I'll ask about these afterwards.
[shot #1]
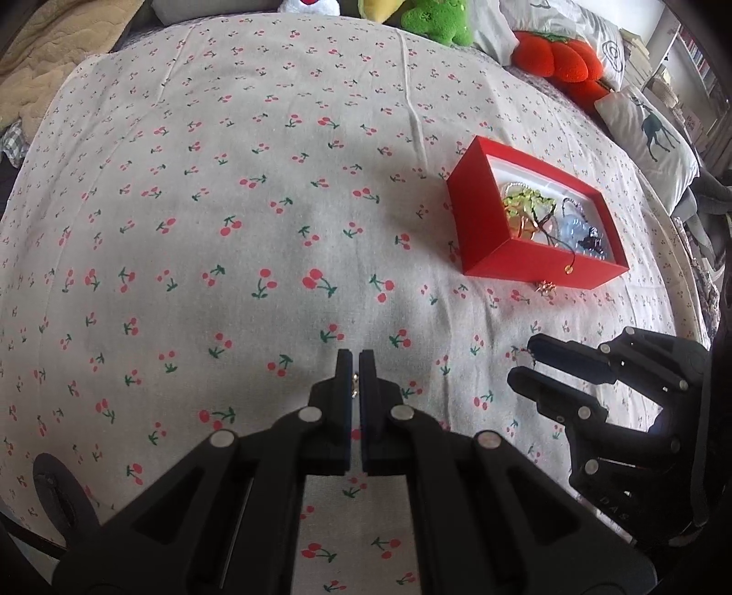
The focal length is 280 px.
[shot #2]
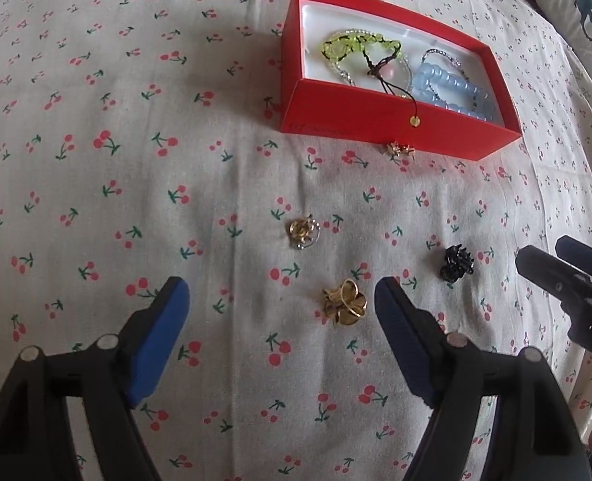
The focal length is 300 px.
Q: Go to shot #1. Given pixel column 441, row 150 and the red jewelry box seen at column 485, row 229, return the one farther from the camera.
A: pixel column 441, row 150
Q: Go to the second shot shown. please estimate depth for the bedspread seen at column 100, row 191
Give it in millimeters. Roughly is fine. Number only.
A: 134
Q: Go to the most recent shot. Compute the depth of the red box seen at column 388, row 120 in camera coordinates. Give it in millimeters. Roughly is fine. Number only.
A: 160
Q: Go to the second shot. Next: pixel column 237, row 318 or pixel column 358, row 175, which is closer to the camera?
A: pixel column 237, row 318
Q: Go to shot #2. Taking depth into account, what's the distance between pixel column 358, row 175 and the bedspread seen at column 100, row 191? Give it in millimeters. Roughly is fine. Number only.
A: 155
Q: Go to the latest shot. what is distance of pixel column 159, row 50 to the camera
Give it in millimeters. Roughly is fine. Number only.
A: 156
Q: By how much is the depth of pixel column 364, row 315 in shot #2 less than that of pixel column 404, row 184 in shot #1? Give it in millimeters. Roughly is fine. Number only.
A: 35
